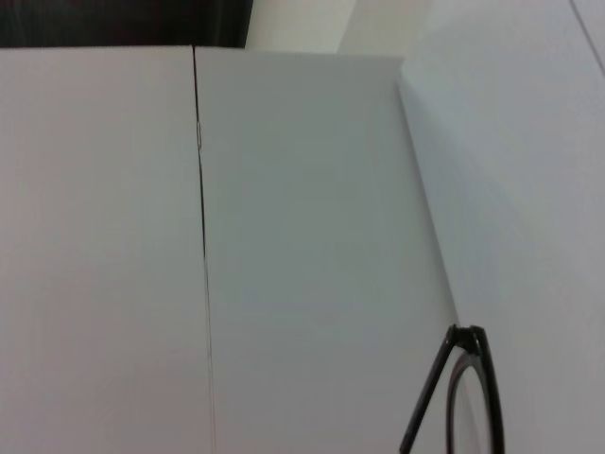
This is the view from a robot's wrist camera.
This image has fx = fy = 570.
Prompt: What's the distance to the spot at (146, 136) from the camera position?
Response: 34.9 inches

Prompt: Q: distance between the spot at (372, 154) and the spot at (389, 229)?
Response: 5.4 inches

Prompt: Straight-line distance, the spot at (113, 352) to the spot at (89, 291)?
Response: 3.7 inches

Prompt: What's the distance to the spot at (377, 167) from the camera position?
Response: 37.8 inches

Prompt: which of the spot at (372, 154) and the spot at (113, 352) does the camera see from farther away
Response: the spot at (372, 154)

